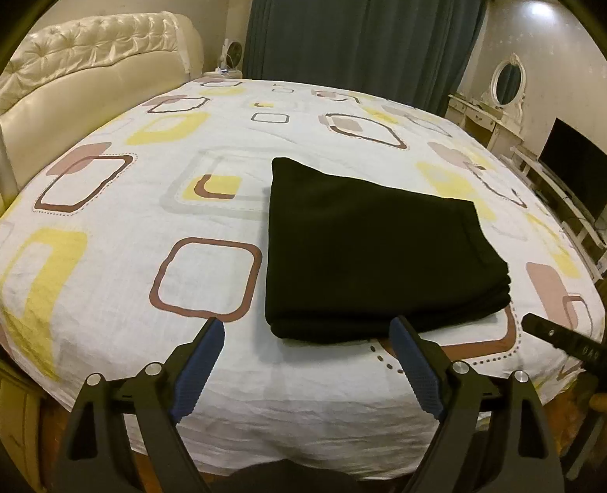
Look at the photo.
The bed at pixel [110, 243] has a depth from the camera of 9.3 inches.
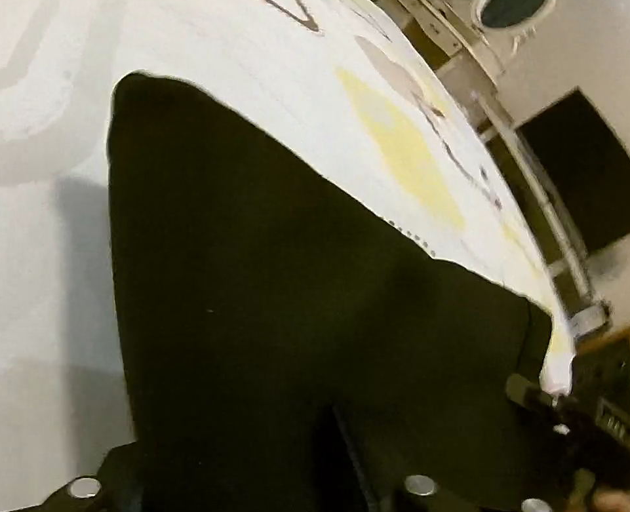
The surface at [103, 301] has a depth from the camera of 4.7 inches.
